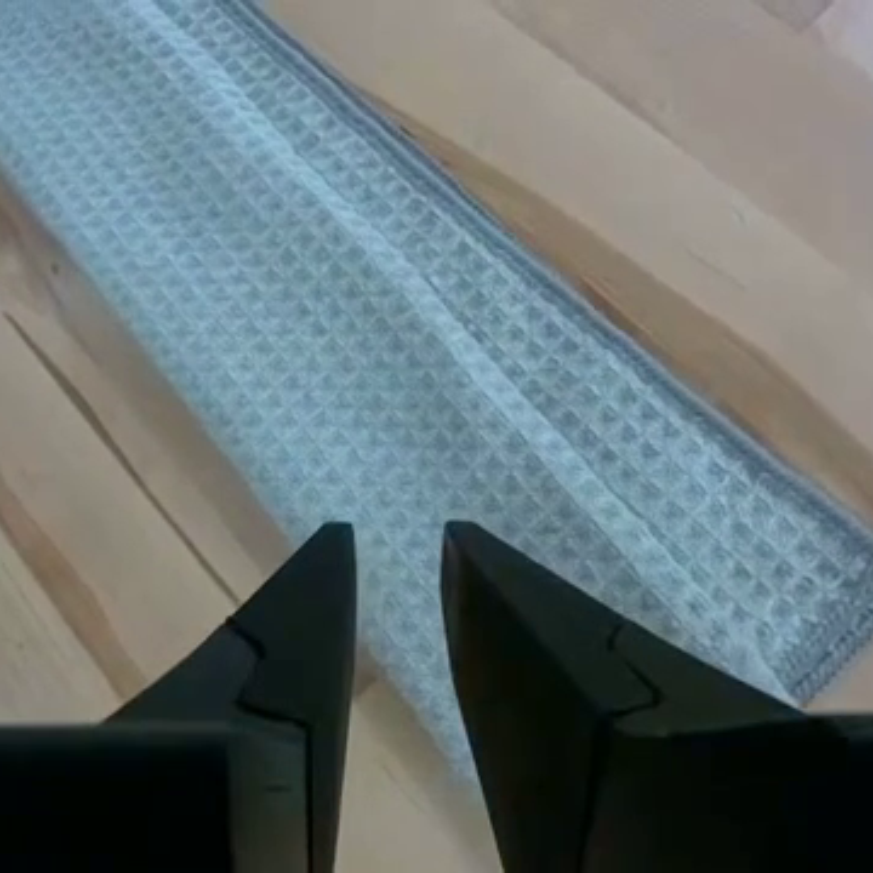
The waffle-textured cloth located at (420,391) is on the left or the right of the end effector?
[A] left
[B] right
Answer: [B]
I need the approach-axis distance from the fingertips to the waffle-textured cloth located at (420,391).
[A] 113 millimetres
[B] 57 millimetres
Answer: [A]
